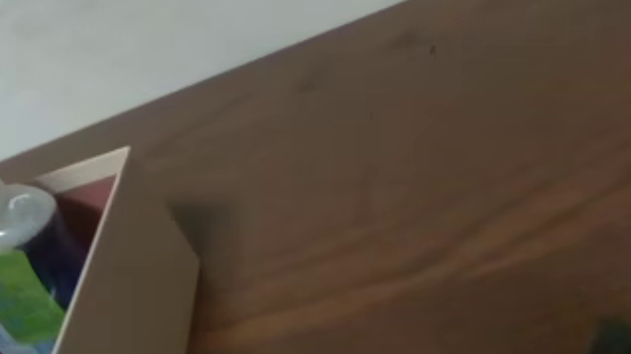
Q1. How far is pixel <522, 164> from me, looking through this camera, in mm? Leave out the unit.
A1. 368

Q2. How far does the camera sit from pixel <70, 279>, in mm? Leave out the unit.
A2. 329

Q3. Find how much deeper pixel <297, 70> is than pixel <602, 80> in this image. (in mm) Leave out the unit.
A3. 158

